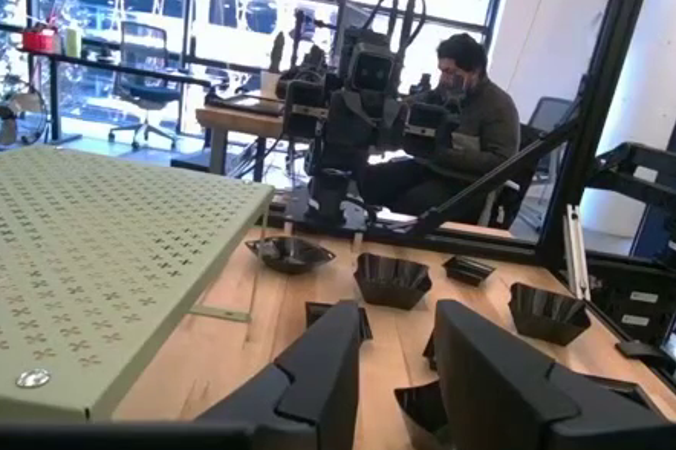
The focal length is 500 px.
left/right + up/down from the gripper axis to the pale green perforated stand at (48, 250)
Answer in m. left: 0.165 and down: 0.034
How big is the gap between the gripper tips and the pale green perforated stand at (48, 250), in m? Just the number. 0.214
